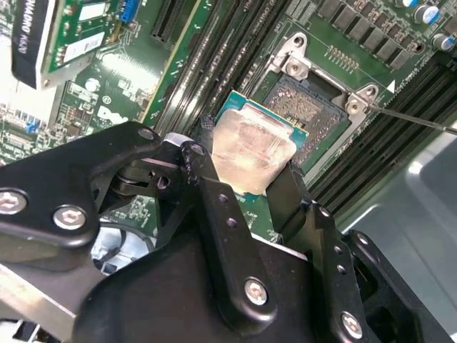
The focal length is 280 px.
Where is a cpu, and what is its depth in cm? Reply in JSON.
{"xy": [251, 146], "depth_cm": 14.1}
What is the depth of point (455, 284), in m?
0.147
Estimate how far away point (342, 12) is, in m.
0.145
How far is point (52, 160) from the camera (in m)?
0.071
